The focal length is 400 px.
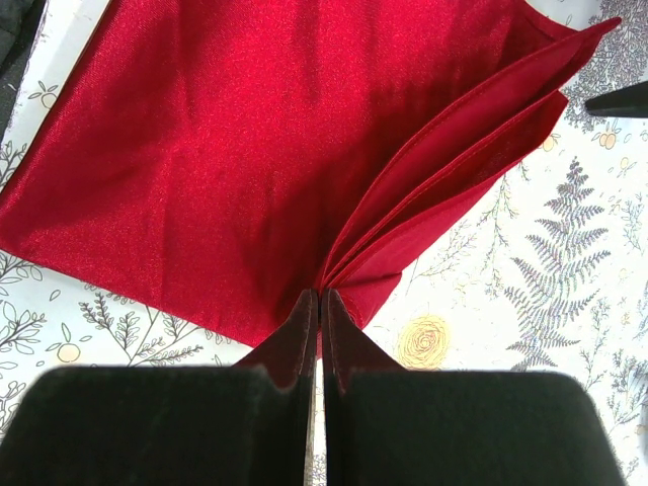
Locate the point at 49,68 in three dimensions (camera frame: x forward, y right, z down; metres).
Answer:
(0.154, -0.108, -0.070)

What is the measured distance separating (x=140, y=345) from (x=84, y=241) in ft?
0.18

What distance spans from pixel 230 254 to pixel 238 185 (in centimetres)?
3.3

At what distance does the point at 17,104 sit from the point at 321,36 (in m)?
0.13

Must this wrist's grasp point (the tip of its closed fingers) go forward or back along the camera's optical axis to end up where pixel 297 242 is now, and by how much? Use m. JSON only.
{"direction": "forward", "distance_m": 0.049}

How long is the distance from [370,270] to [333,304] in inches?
3.28

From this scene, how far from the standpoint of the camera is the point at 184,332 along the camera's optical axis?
0.641 ft

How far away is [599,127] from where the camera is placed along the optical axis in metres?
0.27

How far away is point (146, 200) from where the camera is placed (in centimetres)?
17.2

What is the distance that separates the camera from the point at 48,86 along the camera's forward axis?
6.11 inches

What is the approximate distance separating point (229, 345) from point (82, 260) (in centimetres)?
8.0

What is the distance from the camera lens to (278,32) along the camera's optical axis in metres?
0.18

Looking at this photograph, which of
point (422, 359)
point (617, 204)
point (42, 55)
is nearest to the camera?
point (42, 55)

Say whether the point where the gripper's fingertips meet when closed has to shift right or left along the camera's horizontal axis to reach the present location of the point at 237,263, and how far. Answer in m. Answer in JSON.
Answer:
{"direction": "left", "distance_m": 0.040}

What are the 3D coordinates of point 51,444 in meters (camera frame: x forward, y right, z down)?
(0.030, -0.021, 0.015)

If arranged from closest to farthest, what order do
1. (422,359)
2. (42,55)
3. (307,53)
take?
(42,55), (307,53), (422,359)

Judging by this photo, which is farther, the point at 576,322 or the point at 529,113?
the point at 576,322

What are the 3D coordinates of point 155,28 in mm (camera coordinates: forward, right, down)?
(159, -68, -88)

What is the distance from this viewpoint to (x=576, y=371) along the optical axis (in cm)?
31.7

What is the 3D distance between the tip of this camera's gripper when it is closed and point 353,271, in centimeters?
5.0

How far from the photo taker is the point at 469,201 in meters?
0.22

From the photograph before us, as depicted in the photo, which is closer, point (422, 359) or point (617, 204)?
point (422, 359)

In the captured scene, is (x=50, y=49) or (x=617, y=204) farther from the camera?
(x=617, y=204)

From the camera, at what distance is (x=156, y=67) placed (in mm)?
162

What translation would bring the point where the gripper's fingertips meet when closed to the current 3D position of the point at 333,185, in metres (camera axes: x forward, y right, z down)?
(0.050, 0.006, -0.050)

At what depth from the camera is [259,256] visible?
194 mm

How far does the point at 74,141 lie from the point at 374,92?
13.6 cm
